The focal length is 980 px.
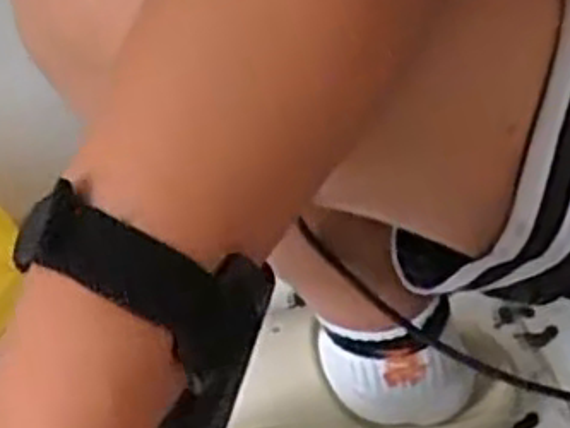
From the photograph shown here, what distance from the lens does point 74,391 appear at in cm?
25.4

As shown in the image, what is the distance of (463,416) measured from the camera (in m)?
0.758

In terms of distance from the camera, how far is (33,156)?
0.648m

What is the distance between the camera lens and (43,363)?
0.261m

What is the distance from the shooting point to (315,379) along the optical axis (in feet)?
2.275

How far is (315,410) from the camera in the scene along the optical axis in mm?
708

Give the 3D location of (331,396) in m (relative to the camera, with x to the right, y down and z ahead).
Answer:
(0.029, 0.125, 0.707)

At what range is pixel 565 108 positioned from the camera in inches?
15.52

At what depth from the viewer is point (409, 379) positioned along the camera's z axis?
683 mm

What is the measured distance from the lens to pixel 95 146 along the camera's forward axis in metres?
0.301
